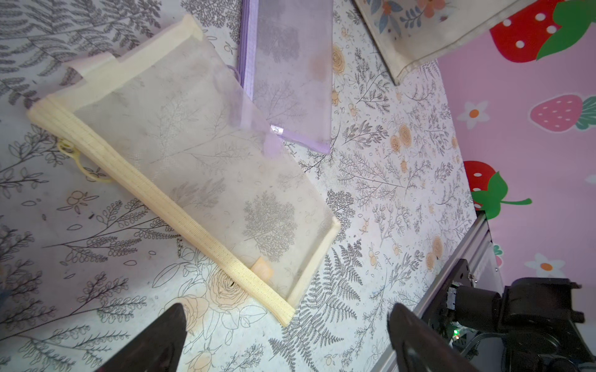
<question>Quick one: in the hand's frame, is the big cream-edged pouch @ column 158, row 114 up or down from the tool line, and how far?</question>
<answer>6.7 centimetres up</answer>
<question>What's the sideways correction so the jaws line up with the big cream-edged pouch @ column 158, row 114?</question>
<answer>10.1 centimetres to the left</answer>
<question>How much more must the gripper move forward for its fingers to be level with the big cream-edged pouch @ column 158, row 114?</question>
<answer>10.5 centimetres</answer>
